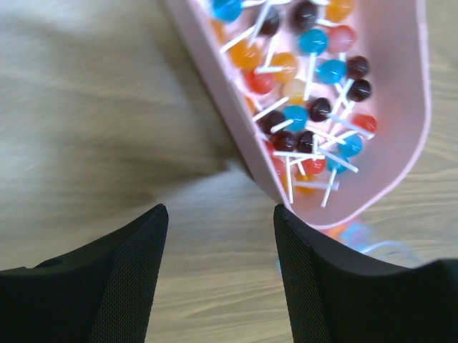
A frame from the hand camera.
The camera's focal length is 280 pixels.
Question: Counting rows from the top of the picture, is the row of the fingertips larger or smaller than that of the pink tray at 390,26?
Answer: Larger

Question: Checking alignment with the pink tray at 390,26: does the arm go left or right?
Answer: right

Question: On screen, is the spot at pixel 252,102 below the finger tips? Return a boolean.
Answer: False

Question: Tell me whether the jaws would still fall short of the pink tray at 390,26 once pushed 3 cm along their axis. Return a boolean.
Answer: True

